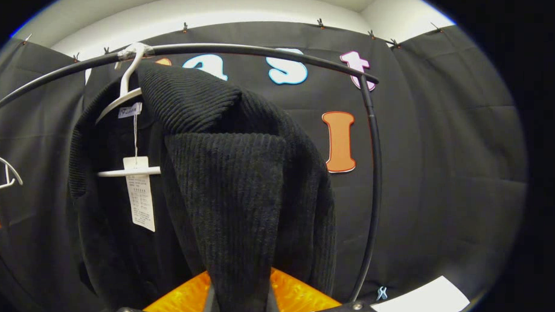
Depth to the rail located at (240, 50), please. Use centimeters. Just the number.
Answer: 24.0
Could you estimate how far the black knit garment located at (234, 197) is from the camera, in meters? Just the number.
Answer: 0.087
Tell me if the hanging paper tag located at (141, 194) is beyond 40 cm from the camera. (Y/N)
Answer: N
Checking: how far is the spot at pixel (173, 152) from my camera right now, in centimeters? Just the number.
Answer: 9.4
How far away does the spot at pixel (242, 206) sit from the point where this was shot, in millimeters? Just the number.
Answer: 87
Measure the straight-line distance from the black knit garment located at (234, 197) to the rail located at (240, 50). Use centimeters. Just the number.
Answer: 25.3
